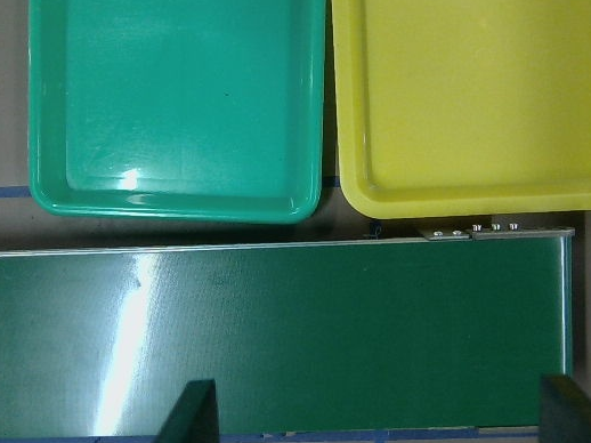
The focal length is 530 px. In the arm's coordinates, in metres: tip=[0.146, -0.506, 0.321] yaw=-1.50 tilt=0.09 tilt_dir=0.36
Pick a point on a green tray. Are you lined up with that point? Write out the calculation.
Green tray: at (177, 34)
Spot straight below the gripper: (360, 268)
Offset right in the image: about -0.158 m
Offset up in the image: about 0.202 m
Image right, in the arm's axes = (cos(yaw), sin(yaw)) = (cos(-1.50), sin(-1.50)) = (0.071, -0.997)
Image up, in the arm's axes = (-sin(yaw), cos(yaw)) = (0.997, 0.071)
Move = offset right * image right + offset up * image up = -0.158 * (0.071, -0.997) + 0.202 * (0.997, 0.071) = (0.190, 0.172) m
Goal = tip + move = (0.146, -0.506) + (0.190, 0.172) = (0.336, -0.334) m
Length of the move = sqrt(0.190^2 + 0.172^2) = 0.256 m
Lined up (within 0.02 m)? 0.256 >= 0.02, so no
